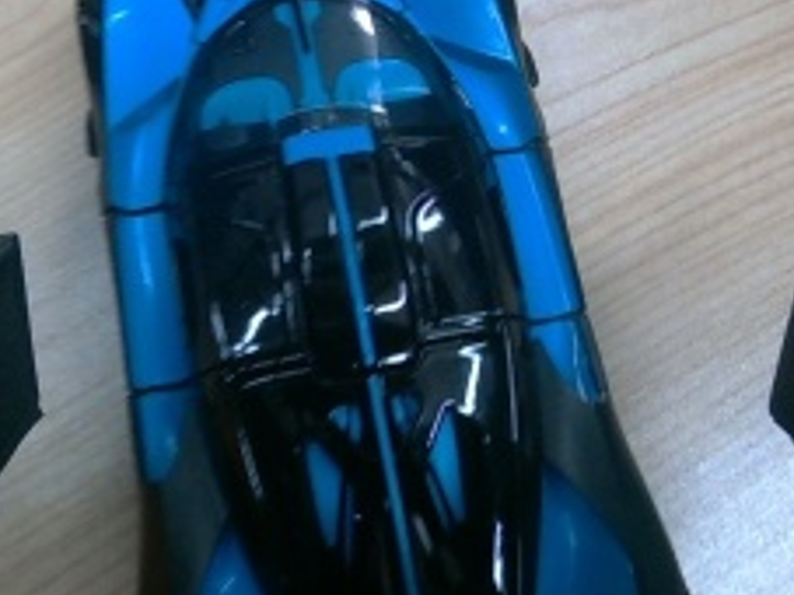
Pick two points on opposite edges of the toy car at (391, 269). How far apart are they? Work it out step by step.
Actual span ~ 6.1 cm
Endpoints: (118, 302), (566, 249)
Span in pixels = sqrt((566 - 118)**2 + (302 - 249)**2) = 451 px
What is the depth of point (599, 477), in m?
0.092
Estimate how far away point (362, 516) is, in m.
0.087
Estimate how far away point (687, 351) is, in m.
0.123
